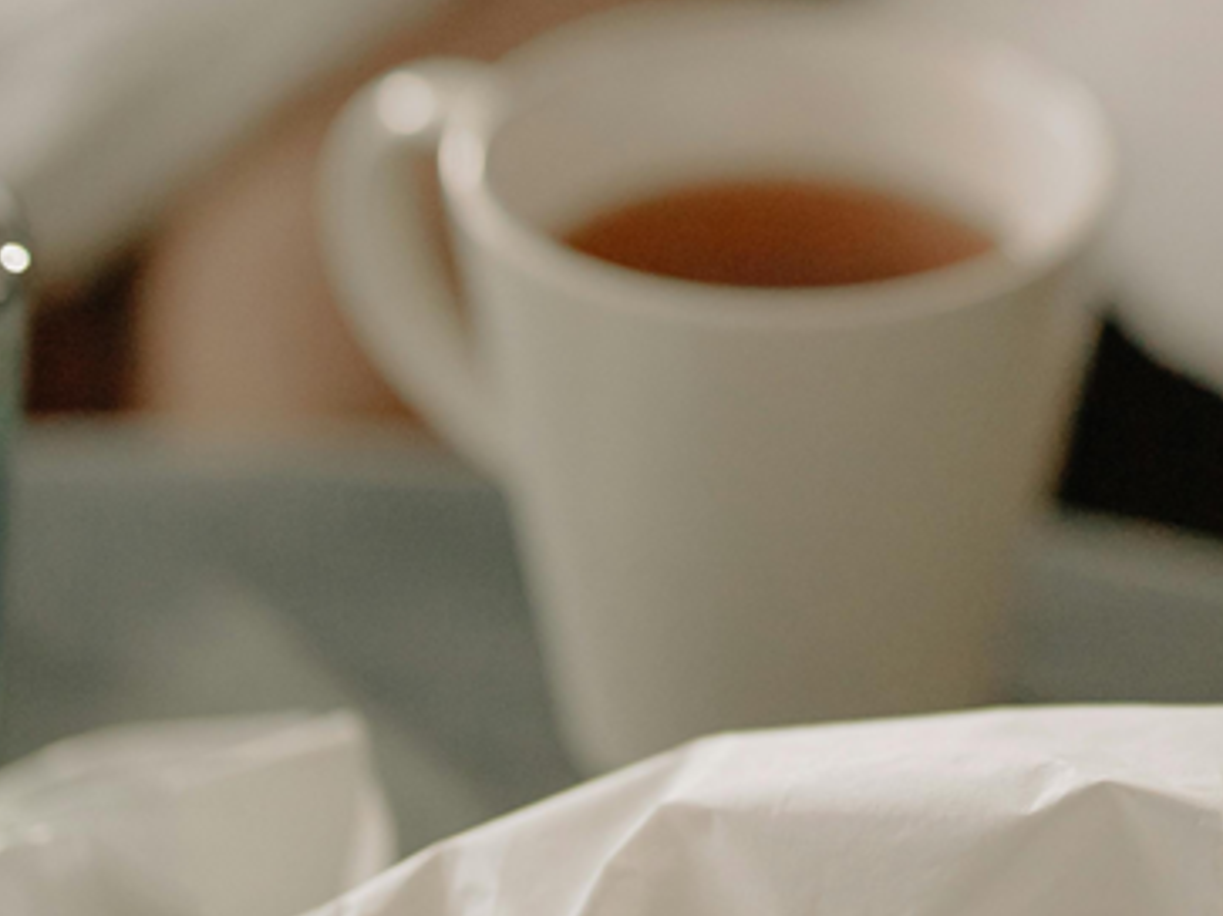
Can I get the width of the white ceramic mug, in inches? Roughly is fine.
4
Along the viewing direction, how far away is the mug rim located at x=763, y=301, in inches? Roughly is fine.
15
In this picture, how far from the camera is the white ceramic mug, in inches? Roughly is fine.
15
